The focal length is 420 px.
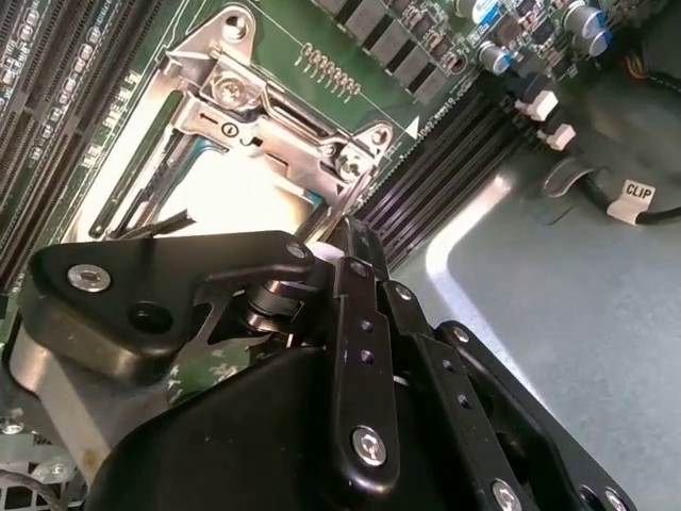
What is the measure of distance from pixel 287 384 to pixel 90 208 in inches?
3.21

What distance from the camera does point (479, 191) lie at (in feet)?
0.59

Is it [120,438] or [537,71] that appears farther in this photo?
[537,71]

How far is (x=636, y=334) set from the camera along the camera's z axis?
0.436 feet

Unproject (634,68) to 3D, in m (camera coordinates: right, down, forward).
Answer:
(0.100, -0.063, 0.141)

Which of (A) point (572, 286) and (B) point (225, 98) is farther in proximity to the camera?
(A) point (572, 286)

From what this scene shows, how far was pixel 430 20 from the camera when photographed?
116 mm

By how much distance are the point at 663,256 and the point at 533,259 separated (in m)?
0.04

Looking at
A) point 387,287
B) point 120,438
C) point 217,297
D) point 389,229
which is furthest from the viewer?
point 389,229

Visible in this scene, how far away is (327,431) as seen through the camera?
0.06m

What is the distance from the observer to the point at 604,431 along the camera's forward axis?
13.1 cm

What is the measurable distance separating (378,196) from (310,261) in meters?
0.06

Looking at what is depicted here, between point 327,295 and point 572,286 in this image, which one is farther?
point 572,286

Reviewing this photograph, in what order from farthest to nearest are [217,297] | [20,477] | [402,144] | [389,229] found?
[20,477] → [389,229] → [402,144] → [217,297]

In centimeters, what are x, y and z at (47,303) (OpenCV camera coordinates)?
(-4.4, 0.7, 6.3)

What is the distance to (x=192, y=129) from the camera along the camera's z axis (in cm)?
10.7

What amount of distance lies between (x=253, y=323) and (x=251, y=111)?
55 millimetres

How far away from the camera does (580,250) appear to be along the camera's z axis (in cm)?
15.1

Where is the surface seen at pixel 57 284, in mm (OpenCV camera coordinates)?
(-44, 5, 65)

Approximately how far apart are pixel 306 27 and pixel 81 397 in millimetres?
95

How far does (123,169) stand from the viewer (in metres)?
0.11

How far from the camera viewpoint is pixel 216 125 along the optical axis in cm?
10.9

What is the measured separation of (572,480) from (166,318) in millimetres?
79
